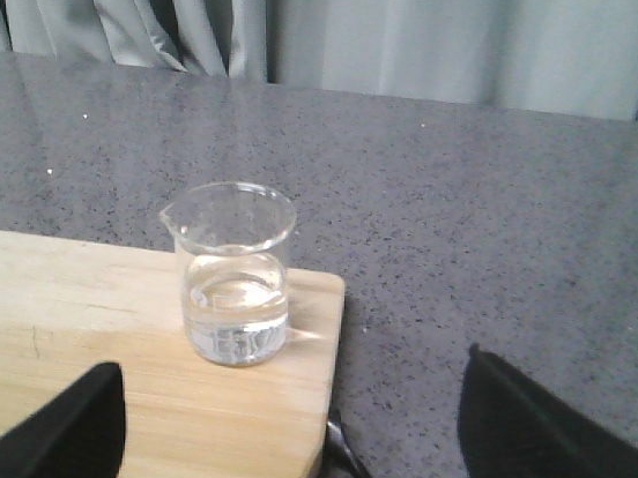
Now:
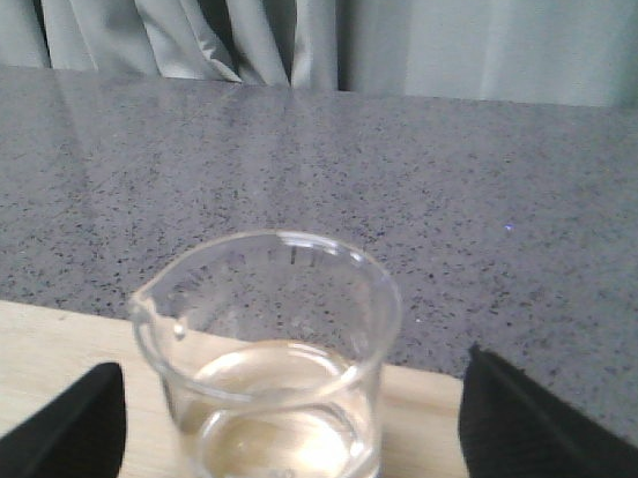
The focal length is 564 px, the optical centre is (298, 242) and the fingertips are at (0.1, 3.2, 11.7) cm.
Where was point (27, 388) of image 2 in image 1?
[71, 284]
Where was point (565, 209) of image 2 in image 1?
[424, 179]
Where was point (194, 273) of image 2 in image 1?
[188, 205]
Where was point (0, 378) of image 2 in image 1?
[52, 279]
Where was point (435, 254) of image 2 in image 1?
[333, 208]
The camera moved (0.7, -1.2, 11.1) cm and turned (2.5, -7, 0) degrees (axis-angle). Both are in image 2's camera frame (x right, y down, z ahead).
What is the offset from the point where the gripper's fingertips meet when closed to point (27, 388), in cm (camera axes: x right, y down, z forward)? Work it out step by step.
Same point in image 1: (71, 284)
Lens distortion: small
Without the rotation = (71, 284) rotated by (-2.5, 7, 0) degrees = (147, 307)
Disparity in x = 147 − 27 = 120 px
Pixels from centre = 147 − 298 = -151 px
Depth = (focal length × move right − pixels from centre × move ahead) ÷ disparity = (564 × 0.7 − (-151) × 11.1) ÷ 120 = (394.8 − (-1676.1)) ÷ 120 = 2070.9 ÷ 120 = 17.3 cm
Right of the camera = (x − centre x) × depth ÷ focal length = (27 − 298) × 17.3 ÷ 564 = -8.3 cm
Down from the camera = (y − centre y) × depth ÷ focal length = (388 − 242) × 17.3 ÷ 564 = 4.5 cm
Offset = (right, down, depth) − fingertips = (-8.3, 4.5, 17.3) − (0.1, 3.2, 11.7) = (-8.4, 1.3, 5.6) cm
If I closed now, would that point be between the fingertips? no
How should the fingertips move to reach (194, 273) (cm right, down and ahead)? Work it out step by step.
Same point in image 1: (188, 205)
Lens distortion: small
Without the rotation = (188, 205) rotated by (-2.5, 7, 0) degrees = (258, 230)
Disparity in x = 258 − 194 = 64 px
Pixels from centre = 258 − 298 = -40 px
Depth = (focal length × move right − pixels from centre × move ahead) ÷ disparity = (564 × 0.7 − (-40) × 11.1) ÷ 64 = (394.8 − (-444)) ÷ 64 = 838.8 ÷ 64 = 13.1 cm
Right of the camera = (x − centre x) × depth ÷ focal length = (194 − 298) × 13.1 ÷ 564 = -2.4 cm
Down from the camera = (y − centre y) × depth ÷ focal length = (273 − 242) × 13.1 ÷ 564 = 0.7 cm
Offset = (right, down, depth) − fingertips = (-2.4, 0.7, 13.1) − (0.1, 3.2, 11.7) = (-2.5, -2.5, 1.4) cm
If I closed now, would that point be between the fingertips? no
